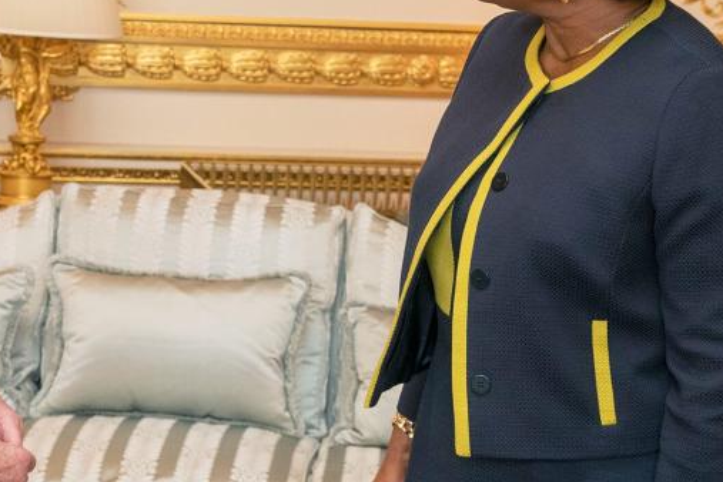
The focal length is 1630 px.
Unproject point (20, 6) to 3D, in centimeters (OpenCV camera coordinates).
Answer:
(-104, -71, 492)

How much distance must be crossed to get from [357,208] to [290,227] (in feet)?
0.66

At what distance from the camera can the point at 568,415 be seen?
6.43 feet

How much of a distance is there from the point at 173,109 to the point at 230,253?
5.95 feet

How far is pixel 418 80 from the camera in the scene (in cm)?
586

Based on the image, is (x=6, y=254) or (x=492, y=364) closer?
(x=492, y=364)

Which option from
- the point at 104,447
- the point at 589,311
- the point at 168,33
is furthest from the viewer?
the point at 168,33

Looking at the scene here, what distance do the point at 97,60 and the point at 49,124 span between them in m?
0.29

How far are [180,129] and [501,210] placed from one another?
3932mm

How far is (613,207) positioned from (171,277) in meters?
2.31

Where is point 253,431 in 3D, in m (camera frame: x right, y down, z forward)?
(-0.26, 0.46, 3.96)

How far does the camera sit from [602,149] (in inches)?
75.4

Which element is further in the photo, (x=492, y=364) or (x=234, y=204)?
(x=234, y=204)

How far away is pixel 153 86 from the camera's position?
5.76 metres

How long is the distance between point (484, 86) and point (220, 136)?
12.2 feet

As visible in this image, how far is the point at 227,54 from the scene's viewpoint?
5.78 m

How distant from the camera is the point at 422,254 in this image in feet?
6.93

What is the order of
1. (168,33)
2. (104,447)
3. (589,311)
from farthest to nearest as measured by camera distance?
1. (168,33)
2. (104,447)
3. (589,311)

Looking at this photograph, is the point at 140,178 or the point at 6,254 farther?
the point at 140,178

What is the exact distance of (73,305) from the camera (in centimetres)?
399

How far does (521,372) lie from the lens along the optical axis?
1.98 m

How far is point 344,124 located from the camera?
5.89 metres

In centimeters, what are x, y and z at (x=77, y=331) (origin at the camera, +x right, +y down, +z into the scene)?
(-69, 22, 396)
